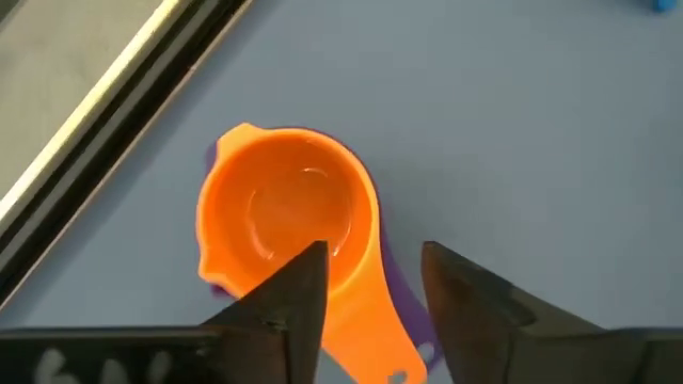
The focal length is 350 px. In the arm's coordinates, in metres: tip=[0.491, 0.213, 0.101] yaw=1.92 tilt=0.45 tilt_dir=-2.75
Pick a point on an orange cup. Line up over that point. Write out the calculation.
Orange cup: at (284, 218)
Spot straight below the gripper: (368, 246)
Offset right in the picture ≈ -0.045 m
Offset up in the picture ≈ 0.015 m
Picture right, in the arm's axes = (cos(yaw), sin(yaw)) = (cos(1.92), sin(1.92)) = (-0.342, 0.940)
Picture up, in the arm's axes = (-sin(yaw), cos(yaw)) = (-0.940, -0.342)
Move = offset right × picture right + offset up × picture up = -0.045 × (-0.342, 0.940) + 0.015 × (-0.940, -0.342) = (0.001, -0.047) m
New position = tip + move = (0.491, 0.213) + (0.001, -0.047) = (0.492, 0.166) m
Length of the move = √(0.001² + (-0.047)²) = 0.047 m
Already lined up (within 0.02 m)? 0.047 ≥ 0.02, so no
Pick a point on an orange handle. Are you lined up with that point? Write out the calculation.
Orange handle: at (367, 319)
Spot straight below the gripper: (368, 246)
Offset right in the picture ≈ 0.000 m
Offset up in the picture ≈ -0.038 m
Picture right, in the arm's axes = (cos(yaw), sin(yaw)) = (cos(1.92), sin(1.92)) = (-0.342, 0.940)
Picture up, in the arm's axes = (-sin(yaw), cos(yaw)) = (-0.940, -0.342)
Move = offset right × picture right + offset up × picture up = 0.000 × (-0.342, 0.940) + (-0.038) × (-0.940, -0.342) = (0.036, 0.013) m
New position = tip + move = (0.491, 0.213) + (0.036, 0.013) = (0.527, 0.226) m
Length of the move = √(0.036² + 0.013²) = 0.038 m
Lined up (within 0.02 m)? 0.038 ≥ 0.02, so no
